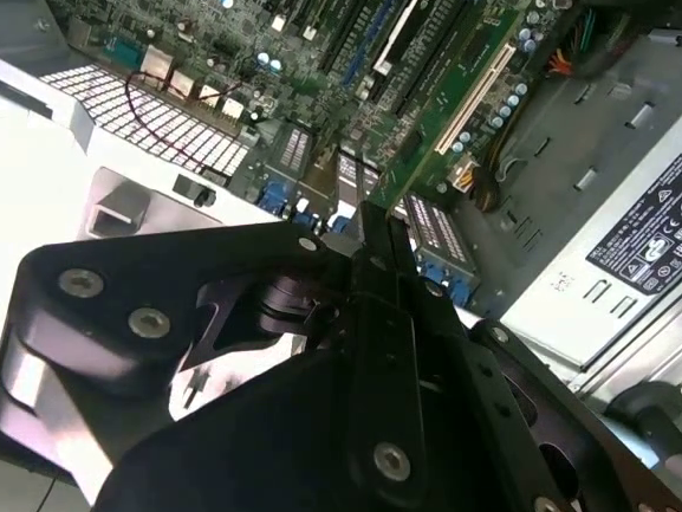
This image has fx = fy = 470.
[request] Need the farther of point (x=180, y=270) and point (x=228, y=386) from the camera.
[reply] Point (x=228, y=386).
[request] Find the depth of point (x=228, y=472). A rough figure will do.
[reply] 6 centimetres.
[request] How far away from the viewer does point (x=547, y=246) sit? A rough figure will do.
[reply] 25 centimetres.
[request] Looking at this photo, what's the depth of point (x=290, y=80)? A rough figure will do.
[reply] 34 centimetres.
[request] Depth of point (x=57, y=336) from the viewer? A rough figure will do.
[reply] 7 centimetres.
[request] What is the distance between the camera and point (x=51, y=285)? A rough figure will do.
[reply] 7 centimetres.
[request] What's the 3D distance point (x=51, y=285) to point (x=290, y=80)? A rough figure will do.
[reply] 30 centimetres.
